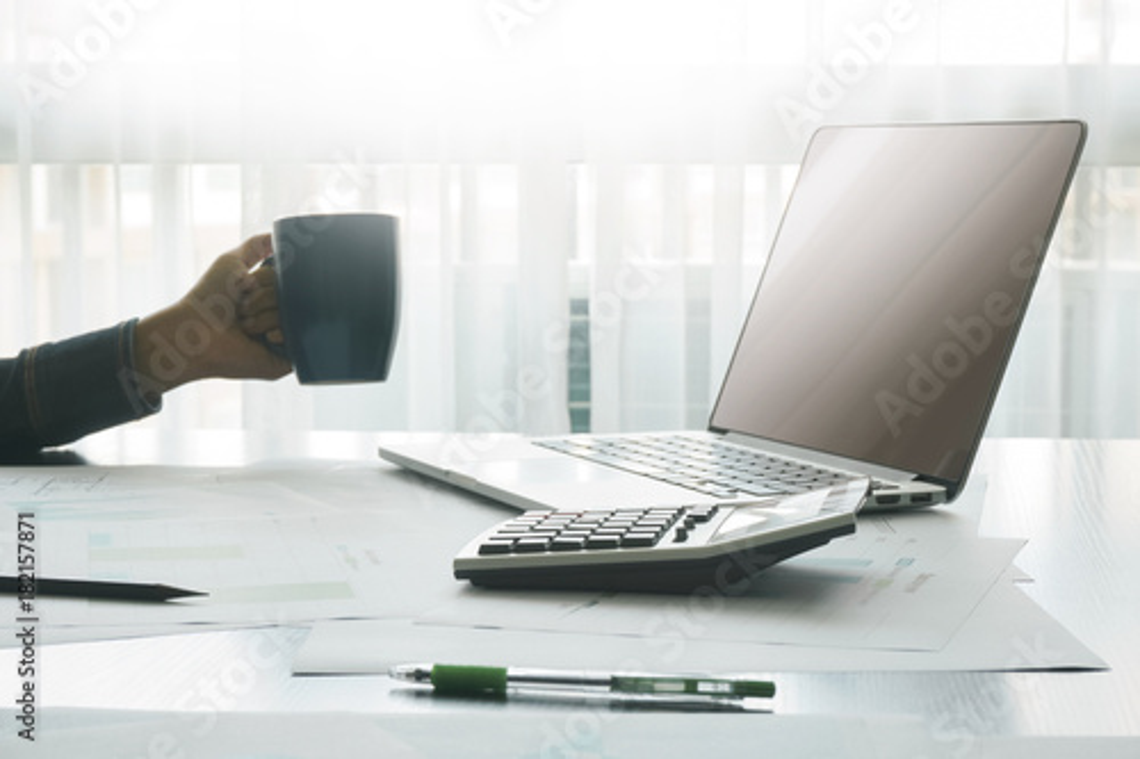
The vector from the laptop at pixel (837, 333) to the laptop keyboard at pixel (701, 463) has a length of 112 mm.
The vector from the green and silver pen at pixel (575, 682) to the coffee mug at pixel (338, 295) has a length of 504 mm.
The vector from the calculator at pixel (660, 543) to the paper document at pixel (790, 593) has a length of 59 mm.
